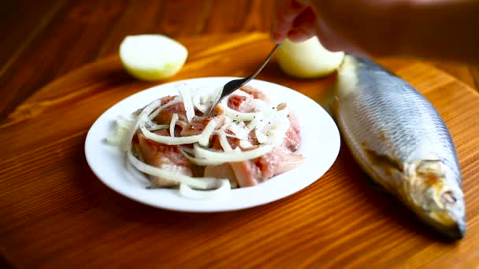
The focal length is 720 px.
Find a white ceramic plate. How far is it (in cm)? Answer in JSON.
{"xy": [239, 197], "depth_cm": 49.7}
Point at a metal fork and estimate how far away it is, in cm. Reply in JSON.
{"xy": [241, 81], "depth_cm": 60.4}
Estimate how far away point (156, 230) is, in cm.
50.3
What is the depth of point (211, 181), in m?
0.515
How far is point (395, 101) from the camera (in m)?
0.590
